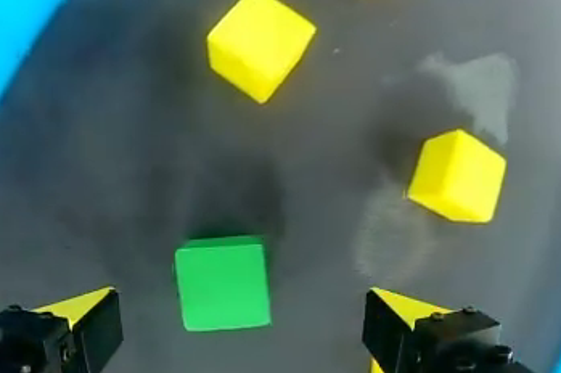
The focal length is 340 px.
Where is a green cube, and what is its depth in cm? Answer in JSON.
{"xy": [224, 283], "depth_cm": 10.6}
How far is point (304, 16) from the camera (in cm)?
14.6
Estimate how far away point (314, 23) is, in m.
0.146
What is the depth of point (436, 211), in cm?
14.2
